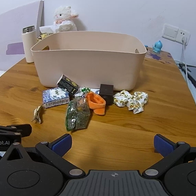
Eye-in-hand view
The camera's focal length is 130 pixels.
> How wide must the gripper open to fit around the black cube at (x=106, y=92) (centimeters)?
3.2cm or so.
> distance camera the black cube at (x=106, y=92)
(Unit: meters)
Depth: 0.290m.
